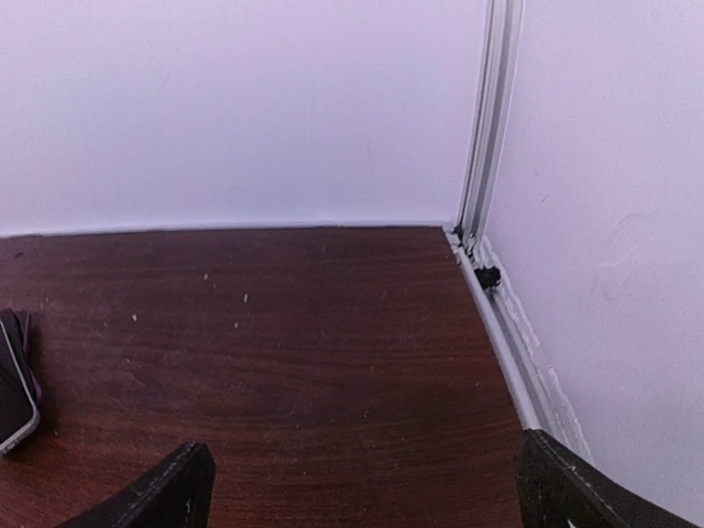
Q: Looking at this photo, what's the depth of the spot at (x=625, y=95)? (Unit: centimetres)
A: about 19.8 cm
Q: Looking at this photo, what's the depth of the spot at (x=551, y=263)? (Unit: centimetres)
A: about 31.6 cm
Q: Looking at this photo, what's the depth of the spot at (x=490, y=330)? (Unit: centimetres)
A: about 32.5 cm
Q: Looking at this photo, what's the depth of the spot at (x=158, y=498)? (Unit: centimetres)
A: about 6.7 cm
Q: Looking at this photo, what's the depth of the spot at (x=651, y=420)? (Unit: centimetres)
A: about 17.3 cm
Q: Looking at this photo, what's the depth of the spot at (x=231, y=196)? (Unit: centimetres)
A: about 45.1 cm
